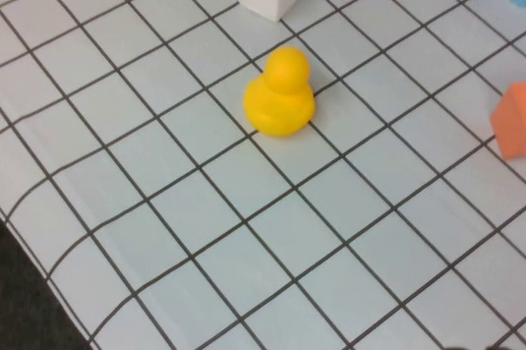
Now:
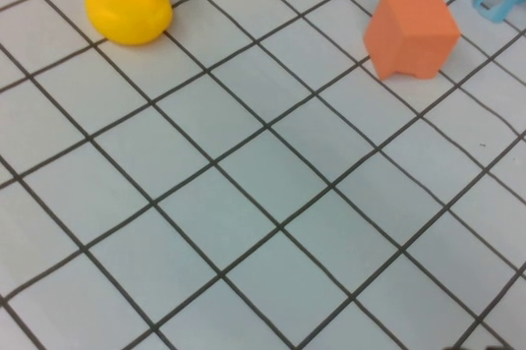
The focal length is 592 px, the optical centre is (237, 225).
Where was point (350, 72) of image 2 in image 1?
[475, 152]
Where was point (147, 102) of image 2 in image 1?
[291, 187]
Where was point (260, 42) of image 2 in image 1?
[391, 125]
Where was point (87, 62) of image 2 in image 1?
[243, 151]
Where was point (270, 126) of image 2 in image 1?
[397, 208]
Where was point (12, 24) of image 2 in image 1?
[184, 119]
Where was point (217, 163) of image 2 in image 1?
[349, 244]
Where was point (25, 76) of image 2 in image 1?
[195, 167]
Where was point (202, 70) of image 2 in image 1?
[338, 155]
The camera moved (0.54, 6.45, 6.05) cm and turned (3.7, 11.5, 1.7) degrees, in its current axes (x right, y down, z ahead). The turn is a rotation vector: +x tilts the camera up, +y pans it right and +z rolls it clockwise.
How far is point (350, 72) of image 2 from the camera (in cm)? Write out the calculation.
In image 1: (475, 152)
Lens distortion: small
Without the rotation = (475, 152) rotated by (-3.7, -11.5, -1.7) degrees = (343, 189)
Parallax in y = 189 - 72 = 117 px
Pixels from centre = 189 - 225 = -36 px
Depth = (focal length * move down - pixels from centre * move ahead) / parallax = (592 * 6.45 - (-36) * 6.05) / 117 = (3818.4 - (-217.8)) / 117 = 4036.2 / 117 = 34.5 cm
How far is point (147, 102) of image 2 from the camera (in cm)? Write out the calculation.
In image 1: (291, 187)
Lens distortion: small
Without the rotation = (291, 187) rotated by (-3.7, -11.5, -1.7) degrees = (171, 226)
Parallax in y = 226 - 102 = 124 px
Pixels from centre = 226 - 225 = 1 px
Depth = (focal length * move down - pixels from centre * move ahead) / parallax = (592 * 6.45 - 1 * 6.05) / 124 = (3818.4 - 6.05) / 124 = 3812.35 / 124 = 30.7 cm
